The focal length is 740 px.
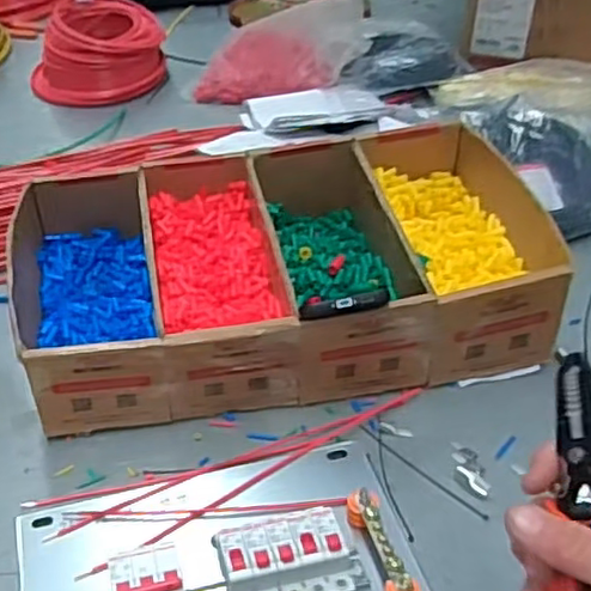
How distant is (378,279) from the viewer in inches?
32.78

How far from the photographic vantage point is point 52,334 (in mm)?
760

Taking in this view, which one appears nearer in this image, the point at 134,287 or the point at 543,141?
the point at 134,287

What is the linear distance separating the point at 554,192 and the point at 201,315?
0.498 meters

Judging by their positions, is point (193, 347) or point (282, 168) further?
point (282, 168)

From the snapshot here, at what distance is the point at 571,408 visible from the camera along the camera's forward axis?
1.261ft

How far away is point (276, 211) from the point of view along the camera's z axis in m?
0.942

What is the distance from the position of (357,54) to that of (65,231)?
2.011 ft

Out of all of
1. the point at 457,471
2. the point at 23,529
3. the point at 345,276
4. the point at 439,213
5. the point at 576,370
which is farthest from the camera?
the point at 439,213

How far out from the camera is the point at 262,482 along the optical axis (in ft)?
2.192

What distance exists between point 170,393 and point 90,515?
0.142m

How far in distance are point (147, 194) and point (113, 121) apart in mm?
469

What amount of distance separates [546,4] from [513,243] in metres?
0.571

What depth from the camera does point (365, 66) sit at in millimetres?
1290

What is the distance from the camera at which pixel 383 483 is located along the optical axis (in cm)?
67.5

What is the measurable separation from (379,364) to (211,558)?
10.13 inches

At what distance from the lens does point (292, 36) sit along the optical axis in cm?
130.2

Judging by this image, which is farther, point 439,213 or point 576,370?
point 439,213

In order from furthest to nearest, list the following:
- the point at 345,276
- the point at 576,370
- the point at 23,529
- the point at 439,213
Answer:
1. the point at 439,213
2. the point at 345,276
3. the point at 23,529
4. the point at 576,370

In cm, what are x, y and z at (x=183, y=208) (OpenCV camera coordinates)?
(-13.4, -10.0, 89.2)

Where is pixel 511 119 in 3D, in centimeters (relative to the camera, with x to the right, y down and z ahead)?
(26.8, -21.7, 104.1)

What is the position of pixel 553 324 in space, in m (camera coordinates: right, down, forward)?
(0.248, 0.033, 0.773)

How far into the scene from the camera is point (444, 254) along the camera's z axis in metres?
0.864
